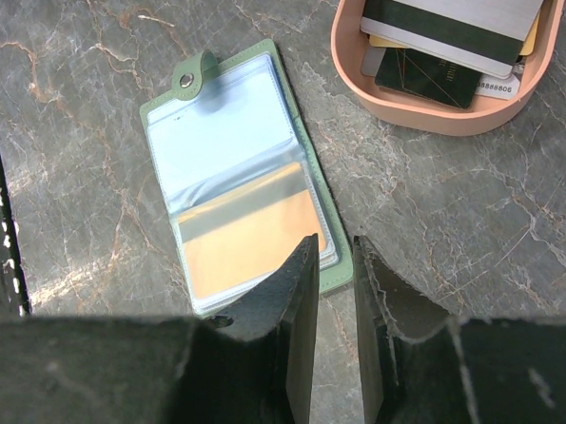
- measured fingertip distance to the sage-green card holder at pixel 242,182: 11.2 centimetres
